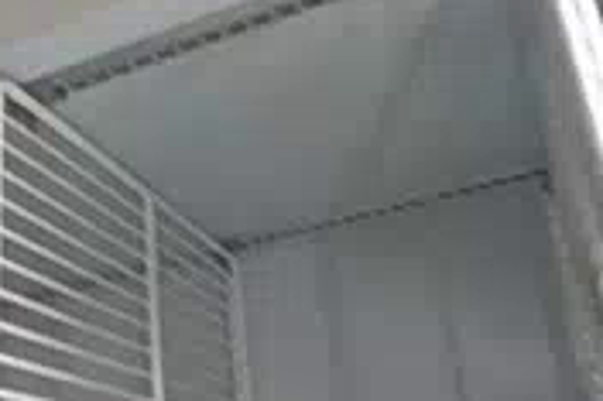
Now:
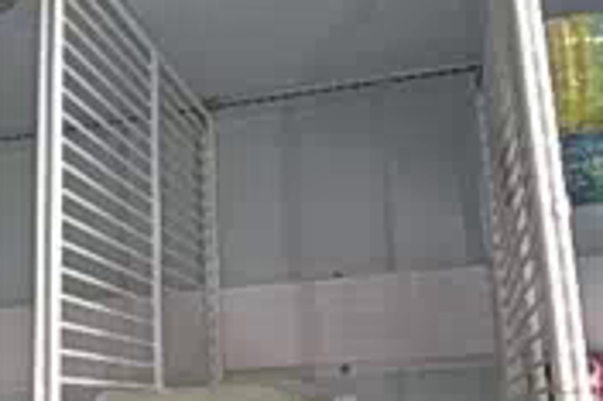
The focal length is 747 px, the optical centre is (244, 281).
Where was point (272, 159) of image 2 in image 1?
[309, 300]
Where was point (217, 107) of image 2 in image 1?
[240, 248]
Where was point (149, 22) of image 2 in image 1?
[136, 164]
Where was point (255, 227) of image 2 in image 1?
[296, 384]
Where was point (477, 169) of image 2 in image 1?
[561, 292]
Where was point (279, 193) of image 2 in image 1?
[321, 340]
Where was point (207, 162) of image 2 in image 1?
[234, 311]
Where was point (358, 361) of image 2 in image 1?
out of view
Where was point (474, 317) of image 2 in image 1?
out of view
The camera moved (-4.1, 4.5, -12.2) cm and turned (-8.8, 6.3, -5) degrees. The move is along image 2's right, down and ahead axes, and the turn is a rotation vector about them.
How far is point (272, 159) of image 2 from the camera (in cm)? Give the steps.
Match in image 1: (309, 300)
Lens distortion: small
Without the rotation = (309, 300) rotated by (8.8, -6.3, 5) degrees = (230, 187)
Disparity in x = 230 - 272 = -42 px
Pixels from centre = 230 - 244 = -14 px
Depth = (focal length · move right - pixels from centre · move ahead) / disparity = (747 · (-4.1) - (-14) · (-12.2)) / (-42) = (-3062.7 - 170.8) / (-42) = -3233.5 / (-42) = 77.0 cm
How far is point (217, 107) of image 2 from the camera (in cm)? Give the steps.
Match in image 1: (240, 248)
Lens distortion: small
Without the rotation = (240, 248) rotated by (8.8, -6.3, 5) degrees = (165, 127)
Disparity in x = 165 - 217 = -52 px
Pixels from centre = 165 - 244 = -79 px
Depth = (focal length · move right - pixels from centre · move ahead) / disparity = (747 · (-4.1) - (-79) · (-12.2)) / (-52) = (-3062.7 - 963.8) / (-52) = -4026.5 / (-52) = 77.4 cm
